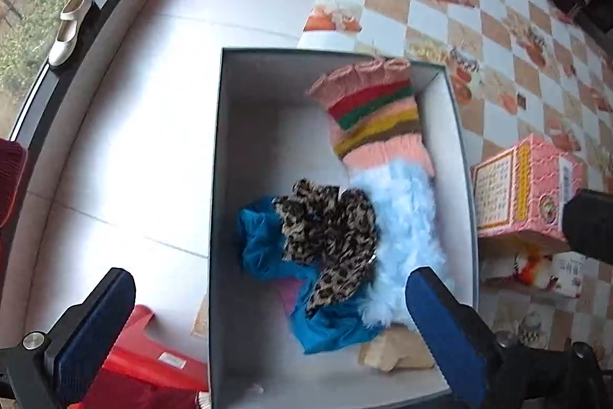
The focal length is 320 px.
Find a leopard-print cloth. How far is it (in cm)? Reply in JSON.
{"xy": [329, 229], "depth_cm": 22.7}
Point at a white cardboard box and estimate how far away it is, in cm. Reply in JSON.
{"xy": [270, 129], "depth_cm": 32.5}
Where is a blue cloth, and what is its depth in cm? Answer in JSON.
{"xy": [334, 326], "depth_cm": 22.2}
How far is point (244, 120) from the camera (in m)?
0.326
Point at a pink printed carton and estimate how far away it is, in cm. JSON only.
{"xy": [524, 186], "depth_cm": 18.4}
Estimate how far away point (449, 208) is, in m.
0.249
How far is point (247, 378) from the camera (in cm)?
25.1
